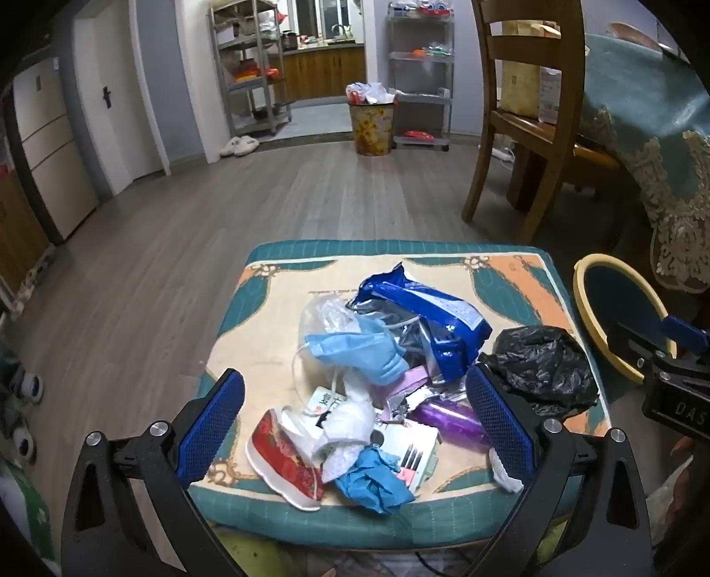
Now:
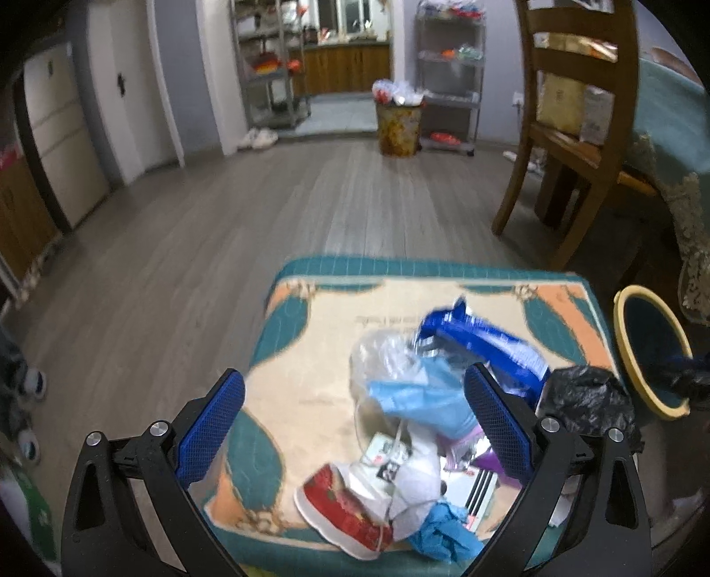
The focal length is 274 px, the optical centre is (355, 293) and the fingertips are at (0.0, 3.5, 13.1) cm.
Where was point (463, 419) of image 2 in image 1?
[385, 362]
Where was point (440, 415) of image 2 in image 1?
[360, 356]
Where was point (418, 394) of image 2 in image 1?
[342, 339]
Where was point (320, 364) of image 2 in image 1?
[273, 332]
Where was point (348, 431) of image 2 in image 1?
[294, 387]
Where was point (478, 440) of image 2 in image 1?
[413, 392]
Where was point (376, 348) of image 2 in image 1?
[318, 310]
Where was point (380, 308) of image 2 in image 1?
[331, 281]
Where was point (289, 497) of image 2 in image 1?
[241, 449]
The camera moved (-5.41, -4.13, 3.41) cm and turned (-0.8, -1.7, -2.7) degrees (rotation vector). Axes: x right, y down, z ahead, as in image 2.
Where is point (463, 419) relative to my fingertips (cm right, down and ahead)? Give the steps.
Same point in image 1: (385, 362)
Lens distortion: too large to triangulate
Depth ≈ 18.0 cm
Right of the camera ≈ 8.2 cm
Down from the camera ≈ 9.6 cm
Offset = (right, down, depth) - fingertips = (8.2, 9.6, 18.0) - (0.0, 3.5, 13.1) = (8.2, 6.1, 4.9) cm
Would the fingertips close on that exact spot? no
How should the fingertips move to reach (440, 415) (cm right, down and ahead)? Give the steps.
Same point in image 1: (360, 356)
Lens distortion: too large to triangulate
Depth ≈ 18.2 cm
Right of the camera ≈ 6.3 cm
Down from the camera ≈ 9.1 cm
Offset = (right, down, depth) - fingertips = (6.3, 9.1, 18.2) - (0.0, 3.5, 13.1) = (6.3, 5.6, 5.1) cm
Would the fingertips close on that exact spot? no
